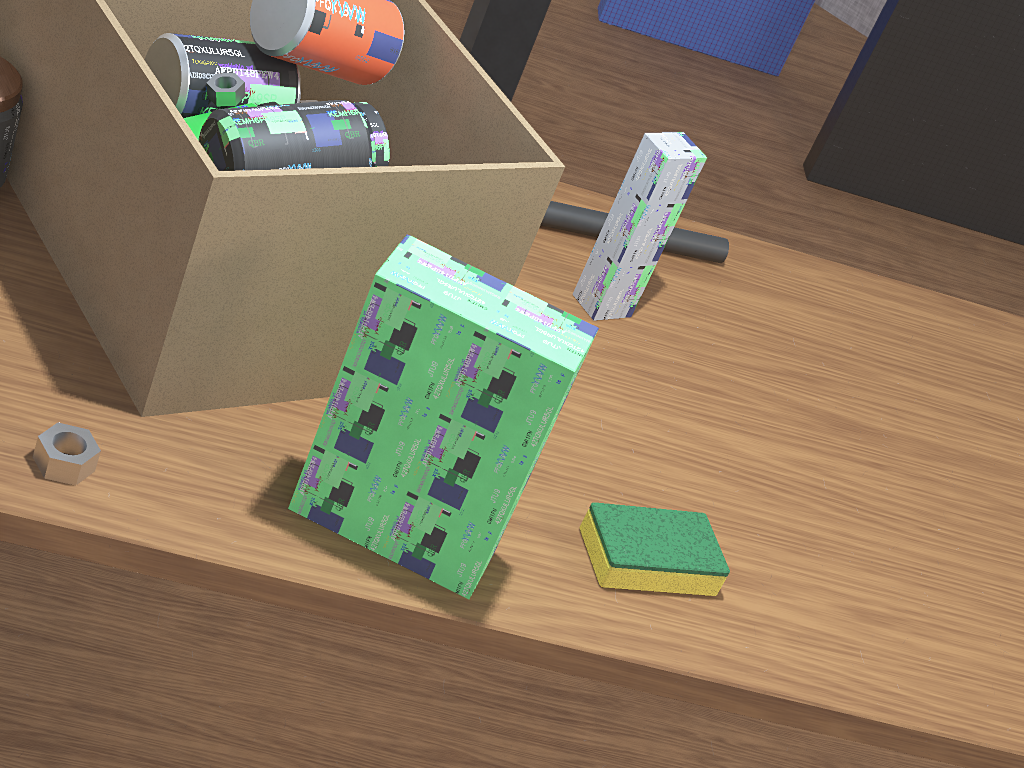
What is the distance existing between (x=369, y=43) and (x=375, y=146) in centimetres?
13.2

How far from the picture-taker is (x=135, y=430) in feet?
4.74

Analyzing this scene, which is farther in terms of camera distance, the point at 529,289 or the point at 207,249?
the point at 529,289

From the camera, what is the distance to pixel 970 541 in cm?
169.8

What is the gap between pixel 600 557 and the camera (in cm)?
148.8

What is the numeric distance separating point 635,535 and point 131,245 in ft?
1.43

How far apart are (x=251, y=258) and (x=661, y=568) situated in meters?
0.39

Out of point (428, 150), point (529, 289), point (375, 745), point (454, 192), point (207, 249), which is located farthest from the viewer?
point (375, 745)

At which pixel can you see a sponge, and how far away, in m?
(653, 549), 1.496 m

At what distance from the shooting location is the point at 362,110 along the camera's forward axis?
149.6 cm

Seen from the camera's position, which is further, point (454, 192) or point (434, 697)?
point (434, 697)

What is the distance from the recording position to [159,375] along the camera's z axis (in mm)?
1437

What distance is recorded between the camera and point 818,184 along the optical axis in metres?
4.20

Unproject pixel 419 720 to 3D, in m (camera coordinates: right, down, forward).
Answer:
(-0.123, 0.448, 2.614)

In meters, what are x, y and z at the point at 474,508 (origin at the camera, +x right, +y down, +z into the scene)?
(-0.026, 0.088, 1.382)

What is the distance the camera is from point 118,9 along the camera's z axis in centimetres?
169.1

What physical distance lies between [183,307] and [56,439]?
0.423 ft

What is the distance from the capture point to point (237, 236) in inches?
54.35
